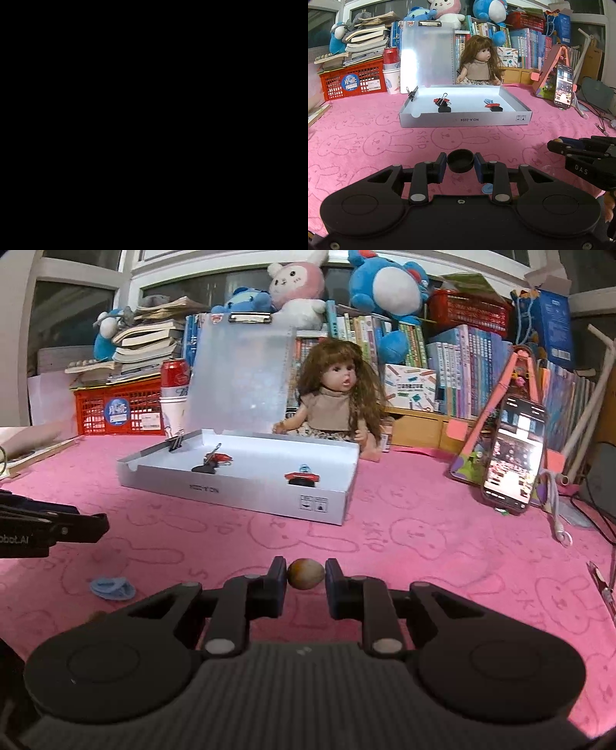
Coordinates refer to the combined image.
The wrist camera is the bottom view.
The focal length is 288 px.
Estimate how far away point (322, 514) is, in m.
0.28
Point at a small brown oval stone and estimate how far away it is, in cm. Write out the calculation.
Pixel: (306, 574)
Edges: (306, 558), (306, 590)
Apparent span = 590 - 558 = 32 px
Real span ≈ 1.5 cm
Depth = focal length · real span / apparent span = 288 · 1.5 / 32 = 13.5 cm
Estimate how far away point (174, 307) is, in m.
0.53
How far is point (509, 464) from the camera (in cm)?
32.7
